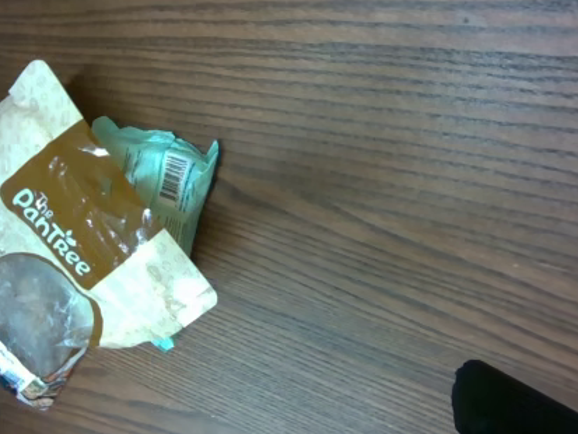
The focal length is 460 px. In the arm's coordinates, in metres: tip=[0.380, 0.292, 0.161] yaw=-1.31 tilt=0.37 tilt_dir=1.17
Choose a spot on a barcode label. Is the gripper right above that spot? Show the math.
Barcode label: at (177, 167)
Spot straight below the gripper: (325, 220)
Offset right in the image ≈ -0.081 m
Offset up in the image ≈ 0.028 m
Image right, in the arm's axes = (cos(yaw), sin(yaw)) = (cos(-1.31), sin(-1.31)) = (0.258, -0.966)
Image up, in the arm's axes = (-sin(yaw), cos(yaw)) = (0.966, 0.258)
Move = offset right · image right + offset up · image up = -0.081 · (0.258, -0.966) + 0.028 · (0.966, 0.258) = (0.006, 0.085) m
New position = tip + move = (0.380, 0.292) + (0.006, 0.085) = (0.386, 0.377) m
Distance to move = √(0.006² + 0.085²) = 0.085 m
Lined up (within 0.02 m)? 0.085 ≥ 0.02, so no
